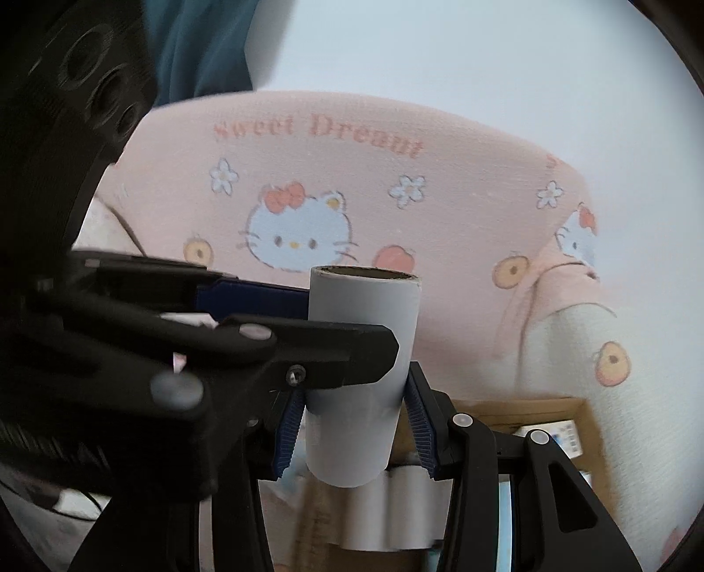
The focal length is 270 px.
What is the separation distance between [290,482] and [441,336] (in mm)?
327

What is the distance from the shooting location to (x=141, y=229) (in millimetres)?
355

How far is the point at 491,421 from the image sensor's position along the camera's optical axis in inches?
7.60

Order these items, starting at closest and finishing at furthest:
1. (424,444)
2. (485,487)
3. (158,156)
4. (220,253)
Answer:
(485,487) → (424,444) → (158,156) → (220,253)

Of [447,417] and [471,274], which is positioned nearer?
[447,417]

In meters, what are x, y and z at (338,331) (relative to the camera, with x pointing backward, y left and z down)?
(-0.077, 0.004, 0.011)

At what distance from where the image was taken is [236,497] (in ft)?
0.149

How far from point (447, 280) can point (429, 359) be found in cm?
15.0

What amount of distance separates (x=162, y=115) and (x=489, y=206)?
0.547 metres

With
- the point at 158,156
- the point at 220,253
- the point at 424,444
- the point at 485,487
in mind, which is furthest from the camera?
the point at 220,253

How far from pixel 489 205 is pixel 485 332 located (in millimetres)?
208

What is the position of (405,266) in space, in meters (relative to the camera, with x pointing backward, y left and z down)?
(-0.411, -0.083, -0.040)

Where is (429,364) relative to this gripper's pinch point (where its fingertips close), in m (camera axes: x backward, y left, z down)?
(-0.331, -0.140, 0.092)

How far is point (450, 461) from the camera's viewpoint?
0.063 meters

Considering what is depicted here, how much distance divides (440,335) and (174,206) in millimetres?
515

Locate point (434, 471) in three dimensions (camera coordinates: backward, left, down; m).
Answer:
(-0.064, -0.024, 0.053)

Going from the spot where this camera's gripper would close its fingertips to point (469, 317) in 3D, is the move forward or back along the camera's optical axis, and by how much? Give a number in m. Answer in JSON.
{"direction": "forward", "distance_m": 0.283}

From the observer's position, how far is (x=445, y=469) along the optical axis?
0.205 feet

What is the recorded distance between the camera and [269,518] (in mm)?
240

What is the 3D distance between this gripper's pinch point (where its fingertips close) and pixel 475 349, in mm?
370

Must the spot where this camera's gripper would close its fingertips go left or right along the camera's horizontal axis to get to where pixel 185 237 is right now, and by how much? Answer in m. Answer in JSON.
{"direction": "left", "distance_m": 0.302}

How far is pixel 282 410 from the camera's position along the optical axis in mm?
82

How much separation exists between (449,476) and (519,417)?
0.183 m

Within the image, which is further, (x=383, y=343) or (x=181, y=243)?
(x=181, y=243)

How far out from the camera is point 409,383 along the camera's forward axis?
104 millimetres

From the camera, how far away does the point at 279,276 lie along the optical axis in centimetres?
48.0

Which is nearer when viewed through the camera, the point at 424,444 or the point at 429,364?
the point at 424,444
